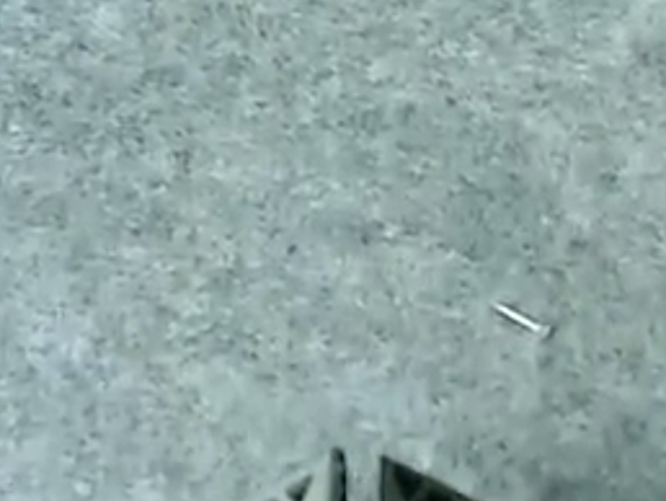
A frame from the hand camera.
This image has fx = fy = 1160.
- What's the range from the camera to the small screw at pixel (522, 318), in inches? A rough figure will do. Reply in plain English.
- Along the camera's viewing axis, the small screw at pixel (522, 318) is 7 in out.
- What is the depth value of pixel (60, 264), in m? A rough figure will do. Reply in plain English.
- The range from the camera to pixel (60, 264) is 0.18 m.
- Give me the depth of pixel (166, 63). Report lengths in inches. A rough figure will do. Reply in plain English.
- The camera sees pixel (166, 63) at a depth of 8 in.
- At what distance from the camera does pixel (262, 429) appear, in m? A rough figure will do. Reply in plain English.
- From the lens, pixel (262, 429) is about 0.17 m away.
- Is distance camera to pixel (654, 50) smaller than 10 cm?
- no
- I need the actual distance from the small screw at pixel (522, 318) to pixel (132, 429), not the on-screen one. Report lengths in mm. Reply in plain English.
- The small screw at pixel (522, 318) and pixel (132, 429) are 60 mm apart.
